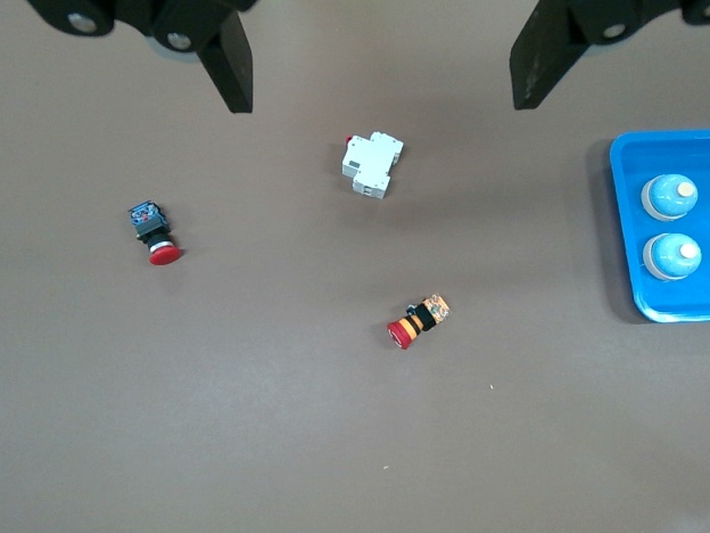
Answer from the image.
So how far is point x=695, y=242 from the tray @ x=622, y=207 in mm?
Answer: 131 millimetres
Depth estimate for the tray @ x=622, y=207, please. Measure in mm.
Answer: 585 millimetres
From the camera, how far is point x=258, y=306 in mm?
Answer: 569 millimetres
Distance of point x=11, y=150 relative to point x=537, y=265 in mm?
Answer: 732 millimetres
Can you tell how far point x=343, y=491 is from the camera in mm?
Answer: 533 millimetres
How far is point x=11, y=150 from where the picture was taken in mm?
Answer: 591 millimetres
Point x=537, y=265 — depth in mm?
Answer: 597 millimetres
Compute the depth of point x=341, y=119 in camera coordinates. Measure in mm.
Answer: 623 millimetres
